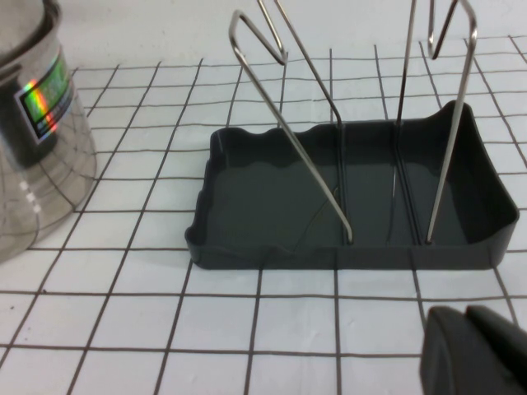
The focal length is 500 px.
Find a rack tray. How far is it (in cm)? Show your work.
Pixel: (272, 206)
Opposite edges: (202, 188), (502, 185)
Apparent size = √((502 − 202)² + (188 − 185)²) = 300 px
Real size ≈ 21.0 cm
Depth = focal length × real size ÷ apparent size = 500 × 21.0 ÷ 300 = 35.0 cm
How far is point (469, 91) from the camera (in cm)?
47.7
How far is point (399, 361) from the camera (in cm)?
27.6
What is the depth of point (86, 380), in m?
0.283
